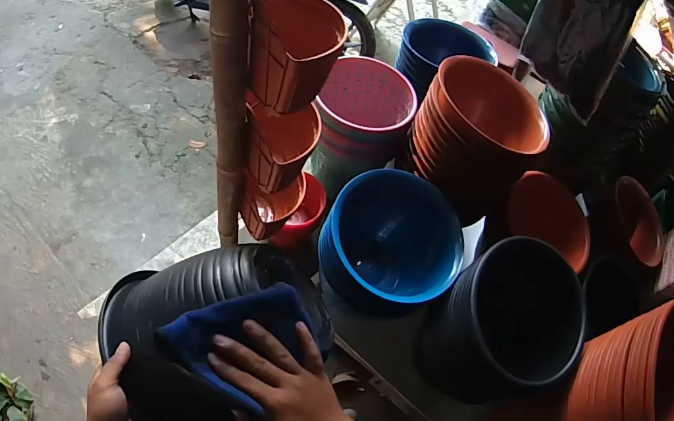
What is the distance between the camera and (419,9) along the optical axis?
2741 millimetres

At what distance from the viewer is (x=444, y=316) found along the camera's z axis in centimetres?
77.4

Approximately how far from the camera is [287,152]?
70.7cm

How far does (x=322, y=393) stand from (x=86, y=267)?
1.394m

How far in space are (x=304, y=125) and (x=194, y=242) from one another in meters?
1.077

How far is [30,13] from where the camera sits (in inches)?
79.32

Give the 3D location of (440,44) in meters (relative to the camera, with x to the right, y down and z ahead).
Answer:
(0.343, -0.491, 1.152)

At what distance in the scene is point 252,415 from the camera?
34.6 centimetres

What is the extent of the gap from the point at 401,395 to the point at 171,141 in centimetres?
149.5

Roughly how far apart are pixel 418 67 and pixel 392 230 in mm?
467

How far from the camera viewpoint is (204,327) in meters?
0.380

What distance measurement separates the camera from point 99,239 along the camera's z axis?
1462mm

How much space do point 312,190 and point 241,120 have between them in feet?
1.538

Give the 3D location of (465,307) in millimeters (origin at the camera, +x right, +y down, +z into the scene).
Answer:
(240, 176, 699)

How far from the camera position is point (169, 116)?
1.847 meters

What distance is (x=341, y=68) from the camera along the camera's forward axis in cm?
101.0

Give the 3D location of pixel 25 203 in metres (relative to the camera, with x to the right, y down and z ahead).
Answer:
(-1.381, -0.002, 1.433)
